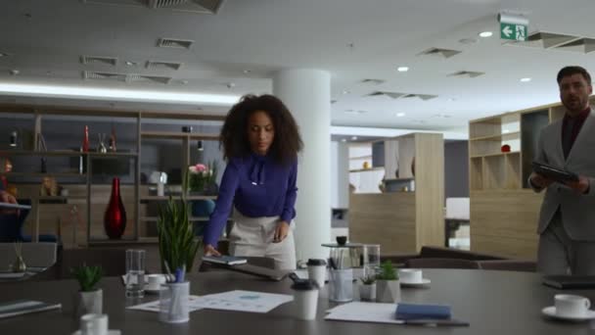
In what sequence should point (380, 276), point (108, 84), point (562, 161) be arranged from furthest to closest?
point (108, 84) > point (562, 161) > point (380, 276)

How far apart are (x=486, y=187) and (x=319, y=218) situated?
2.35 m

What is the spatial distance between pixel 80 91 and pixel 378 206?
548cm

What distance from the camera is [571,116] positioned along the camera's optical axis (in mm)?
2830

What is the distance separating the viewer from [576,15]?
19.1 feet

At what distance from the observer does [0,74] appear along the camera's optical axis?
870 cm

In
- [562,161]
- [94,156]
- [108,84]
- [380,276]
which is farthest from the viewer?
[108,84]

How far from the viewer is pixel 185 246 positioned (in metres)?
1.70

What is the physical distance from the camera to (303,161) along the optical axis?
26.3ft

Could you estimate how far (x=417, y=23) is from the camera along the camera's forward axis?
20.0ft

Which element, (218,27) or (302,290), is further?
(218,27)

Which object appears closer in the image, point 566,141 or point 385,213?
point 566,141

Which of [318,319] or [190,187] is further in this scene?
[190,187]

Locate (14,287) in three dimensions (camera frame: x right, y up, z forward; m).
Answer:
(-0.91, -0.39, 1.88)

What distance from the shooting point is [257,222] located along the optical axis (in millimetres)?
2594

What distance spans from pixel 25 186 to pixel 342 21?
24.3 feet

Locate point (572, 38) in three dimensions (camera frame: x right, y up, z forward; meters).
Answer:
(3.13, 1.46, 6.64)

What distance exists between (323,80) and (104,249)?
5.91 m

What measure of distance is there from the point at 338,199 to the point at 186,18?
1057cm

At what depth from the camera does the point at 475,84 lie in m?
9.31

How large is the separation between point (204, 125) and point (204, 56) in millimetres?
5385

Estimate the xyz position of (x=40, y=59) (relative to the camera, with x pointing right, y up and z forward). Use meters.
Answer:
(-3.38, 1.42, 7.67)

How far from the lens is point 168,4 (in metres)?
5.47
